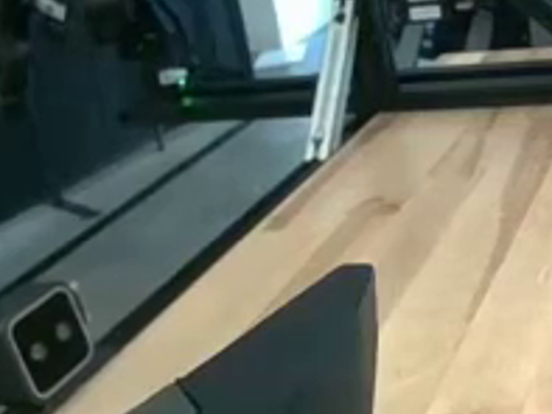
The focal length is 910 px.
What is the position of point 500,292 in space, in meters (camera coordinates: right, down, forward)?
(0.123, 0.047, 0.488)

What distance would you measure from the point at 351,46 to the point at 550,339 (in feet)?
1.441

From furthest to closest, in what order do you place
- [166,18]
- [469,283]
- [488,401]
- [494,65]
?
[166,18], [494,65], [469,283], [488,401]

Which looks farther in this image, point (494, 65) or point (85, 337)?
point (494, 65)

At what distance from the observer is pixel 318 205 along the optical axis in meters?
0.667

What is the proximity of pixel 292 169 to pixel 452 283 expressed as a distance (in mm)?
273

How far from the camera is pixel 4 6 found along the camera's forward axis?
0.855m

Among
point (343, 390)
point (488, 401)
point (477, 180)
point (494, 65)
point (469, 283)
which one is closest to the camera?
point (343, 390)

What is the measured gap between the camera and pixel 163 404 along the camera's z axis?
77mm

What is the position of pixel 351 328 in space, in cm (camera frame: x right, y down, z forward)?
(0.8, 1.2, 9.2)

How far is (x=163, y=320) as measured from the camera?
55.1 cm

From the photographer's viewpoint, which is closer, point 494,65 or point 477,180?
point 477,180

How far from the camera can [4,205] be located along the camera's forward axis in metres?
3.246

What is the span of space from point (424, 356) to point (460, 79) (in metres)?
0.429

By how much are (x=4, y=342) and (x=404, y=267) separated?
21.6 centimetres

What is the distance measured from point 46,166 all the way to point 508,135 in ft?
9.271

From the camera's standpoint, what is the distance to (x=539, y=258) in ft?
1.673

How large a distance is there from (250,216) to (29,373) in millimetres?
233

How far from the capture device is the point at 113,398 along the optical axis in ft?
1.584

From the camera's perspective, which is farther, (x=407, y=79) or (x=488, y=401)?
(x=407, y=79)

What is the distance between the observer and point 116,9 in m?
0.919

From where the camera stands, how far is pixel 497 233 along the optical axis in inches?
21.81

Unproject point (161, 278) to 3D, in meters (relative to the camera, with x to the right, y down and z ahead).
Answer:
(-0.068, 0.044, 0.608)
